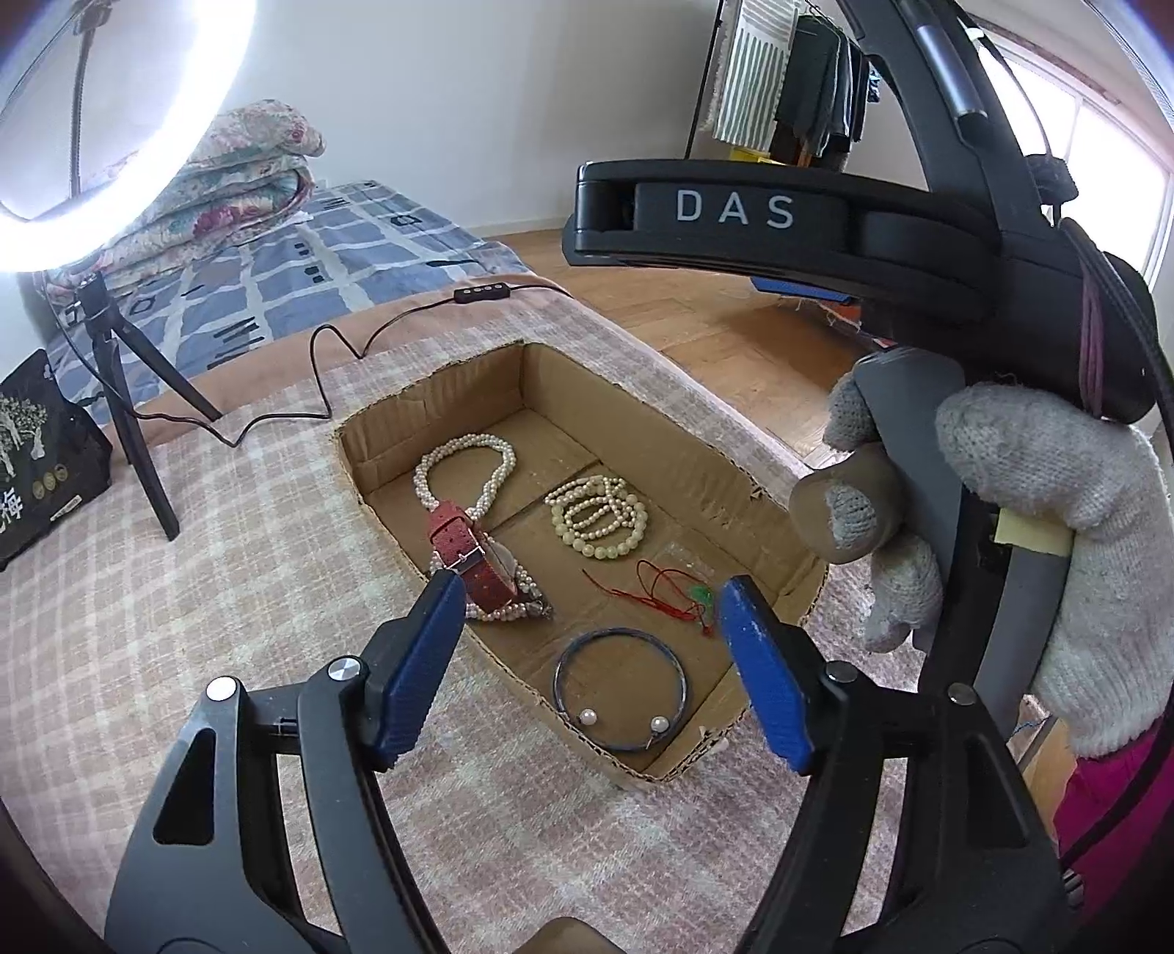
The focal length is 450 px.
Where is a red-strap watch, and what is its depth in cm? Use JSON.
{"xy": [462, 548], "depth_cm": 20.1}
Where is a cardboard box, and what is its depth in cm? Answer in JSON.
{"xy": [569, 425], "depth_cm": 33.8}
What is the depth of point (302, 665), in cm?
19.4
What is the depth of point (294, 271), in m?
0.578
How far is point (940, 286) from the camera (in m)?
0.052
